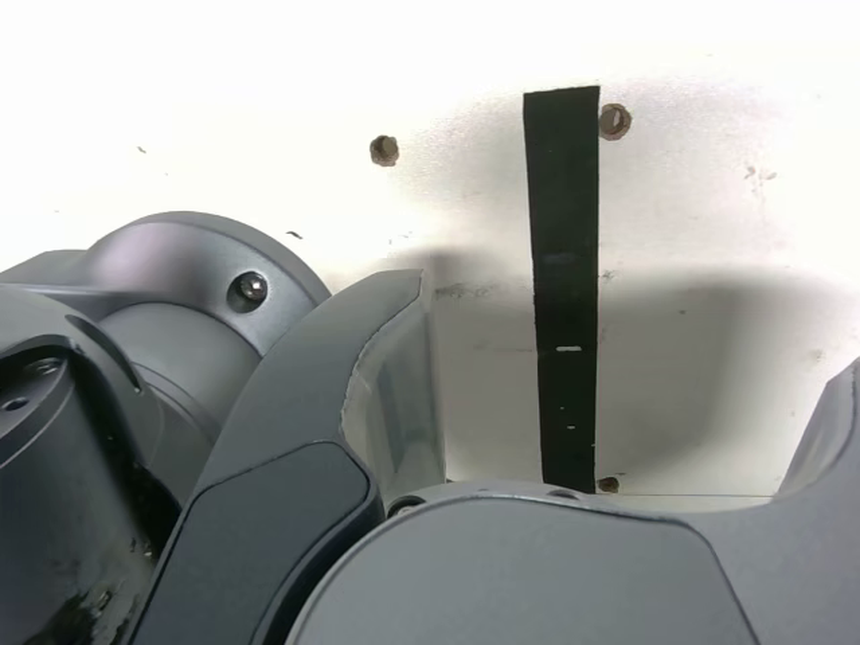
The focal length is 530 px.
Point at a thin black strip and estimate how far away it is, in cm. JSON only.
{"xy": [559, 117], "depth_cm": 14.2}
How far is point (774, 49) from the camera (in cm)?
12.8
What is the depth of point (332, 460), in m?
0.071
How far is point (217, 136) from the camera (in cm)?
15.7
